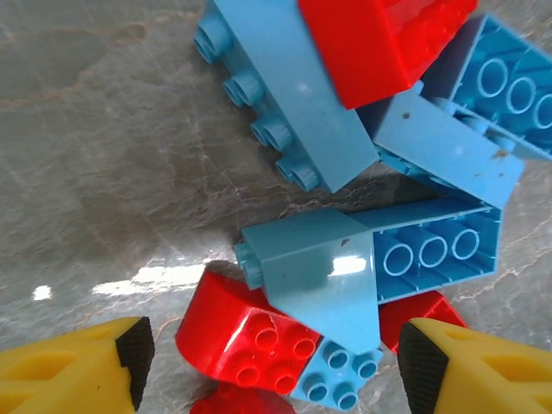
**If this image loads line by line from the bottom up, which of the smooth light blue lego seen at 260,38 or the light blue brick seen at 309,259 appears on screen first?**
The light blue brick

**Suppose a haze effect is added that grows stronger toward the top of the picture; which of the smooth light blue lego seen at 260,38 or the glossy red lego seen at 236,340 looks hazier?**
The smooth light blue lego

